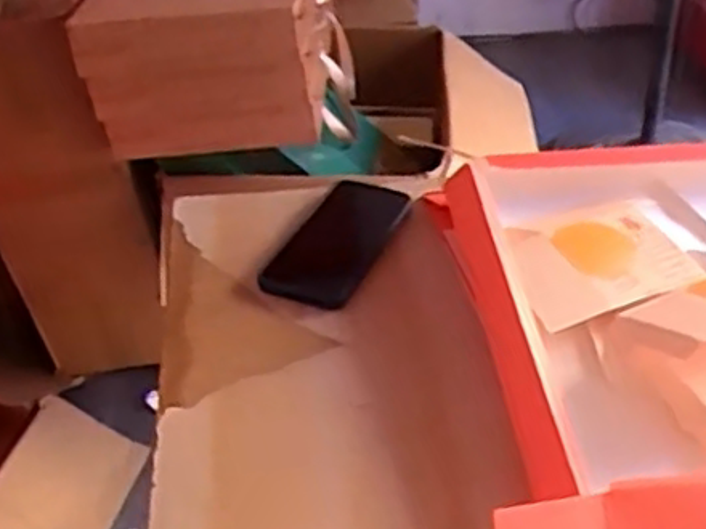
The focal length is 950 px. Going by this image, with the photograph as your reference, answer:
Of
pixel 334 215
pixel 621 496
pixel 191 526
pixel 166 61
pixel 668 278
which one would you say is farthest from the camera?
pixel 166 61

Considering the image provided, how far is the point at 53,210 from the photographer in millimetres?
1491

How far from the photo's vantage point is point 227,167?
4.775ft

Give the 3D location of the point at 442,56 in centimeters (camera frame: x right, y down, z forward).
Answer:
(17.3, -40.4, 183.9)

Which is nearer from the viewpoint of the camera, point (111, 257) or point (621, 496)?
point (621, 496)

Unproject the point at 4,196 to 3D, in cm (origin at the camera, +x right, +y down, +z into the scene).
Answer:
(-54.8, -10.7, 147.6)

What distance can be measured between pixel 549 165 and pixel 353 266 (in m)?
0.18

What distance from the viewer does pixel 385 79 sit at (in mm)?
1882

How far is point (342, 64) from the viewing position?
1.60 metres

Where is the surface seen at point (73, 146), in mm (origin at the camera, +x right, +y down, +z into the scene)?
(-417, -176, 1401)

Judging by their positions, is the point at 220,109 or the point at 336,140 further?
the point at 336,140

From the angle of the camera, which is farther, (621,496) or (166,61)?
(166,61)

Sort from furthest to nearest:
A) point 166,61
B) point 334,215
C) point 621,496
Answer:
point 166,61 → point 334,215 → point 621,496

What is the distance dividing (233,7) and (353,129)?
42.7 cm

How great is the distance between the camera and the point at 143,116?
133.1 centimetres

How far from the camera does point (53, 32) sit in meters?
1.24

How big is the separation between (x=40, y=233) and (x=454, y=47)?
0.85 meters

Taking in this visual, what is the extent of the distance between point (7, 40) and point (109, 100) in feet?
0.51

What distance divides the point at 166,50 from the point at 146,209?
1.073ft

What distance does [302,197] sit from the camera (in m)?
0.85

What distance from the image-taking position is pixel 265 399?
2.233ft

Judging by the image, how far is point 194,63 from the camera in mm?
1252

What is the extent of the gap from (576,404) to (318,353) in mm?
190
